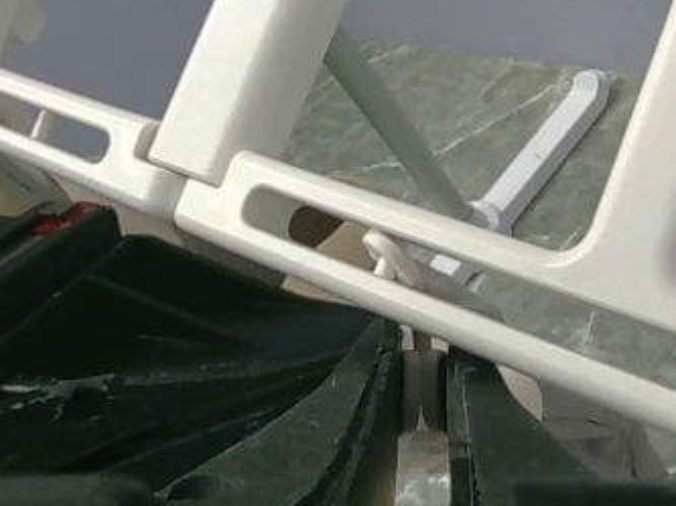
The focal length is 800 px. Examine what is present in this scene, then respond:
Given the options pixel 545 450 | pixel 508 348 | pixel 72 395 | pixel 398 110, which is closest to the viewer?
pixel 545 450

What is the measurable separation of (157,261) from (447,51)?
0.704 metres

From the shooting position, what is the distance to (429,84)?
85.0 centimetres

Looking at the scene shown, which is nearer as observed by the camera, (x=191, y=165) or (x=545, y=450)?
(x=545, y=450)

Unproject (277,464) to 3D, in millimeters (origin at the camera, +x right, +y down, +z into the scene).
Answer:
(-6, 22, 85)

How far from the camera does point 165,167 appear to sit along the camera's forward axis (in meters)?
0.161

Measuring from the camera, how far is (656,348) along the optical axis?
1.734 ft

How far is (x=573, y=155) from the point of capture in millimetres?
676

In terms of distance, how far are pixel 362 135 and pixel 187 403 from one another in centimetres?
69.6

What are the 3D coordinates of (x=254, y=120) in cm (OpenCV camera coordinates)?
(-1.5, -2.5, 15.5)

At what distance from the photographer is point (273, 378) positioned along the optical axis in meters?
0.193

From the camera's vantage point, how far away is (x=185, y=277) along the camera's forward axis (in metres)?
0.220

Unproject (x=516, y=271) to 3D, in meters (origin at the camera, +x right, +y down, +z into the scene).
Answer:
(0.024, 0.003, 0.107)

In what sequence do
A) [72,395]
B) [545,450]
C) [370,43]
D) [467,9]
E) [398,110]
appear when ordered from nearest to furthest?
[545,450], [72,395], [398,110], [467,9], [370,43]

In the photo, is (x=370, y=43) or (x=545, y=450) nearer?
(x=545, y=450)

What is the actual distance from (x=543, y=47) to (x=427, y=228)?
2.264 ft

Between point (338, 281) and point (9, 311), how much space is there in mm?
94

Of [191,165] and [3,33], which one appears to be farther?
[3,33]

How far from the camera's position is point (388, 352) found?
0.423ft

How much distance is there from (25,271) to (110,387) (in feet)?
0.119

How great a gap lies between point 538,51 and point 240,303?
627mm

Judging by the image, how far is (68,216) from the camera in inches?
8.46

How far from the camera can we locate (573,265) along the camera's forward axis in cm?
10.2
